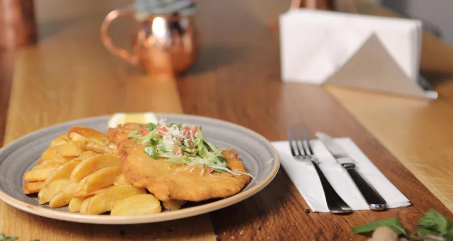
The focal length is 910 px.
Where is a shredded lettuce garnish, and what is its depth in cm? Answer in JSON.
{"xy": [181, 146], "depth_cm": 76.5}
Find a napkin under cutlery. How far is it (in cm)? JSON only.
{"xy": [337, 176], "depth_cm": 83.0}
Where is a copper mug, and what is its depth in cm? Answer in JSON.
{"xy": [157, 42], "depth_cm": 117.0}
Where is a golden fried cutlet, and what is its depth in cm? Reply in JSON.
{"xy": [176, 172], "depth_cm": 73.3}
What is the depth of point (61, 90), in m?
1.150
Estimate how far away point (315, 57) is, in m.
1.167
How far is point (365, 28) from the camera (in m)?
1.117
